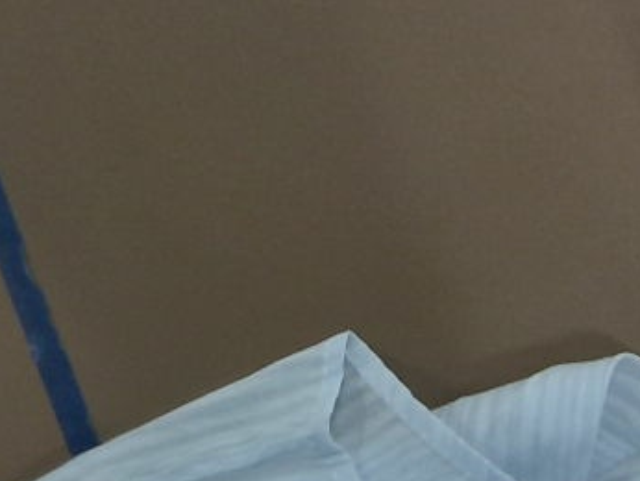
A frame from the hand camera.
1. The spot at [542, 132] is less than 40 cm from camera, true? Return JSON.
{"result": true}
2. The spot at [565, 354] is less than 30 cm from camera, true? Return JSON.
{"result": true}
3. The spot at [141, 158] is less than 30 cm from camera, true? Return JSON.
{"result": true}
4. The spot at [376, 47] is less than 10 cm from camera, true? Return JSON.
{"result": false}
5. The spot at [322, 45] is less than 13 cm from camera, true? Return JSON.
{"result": false}
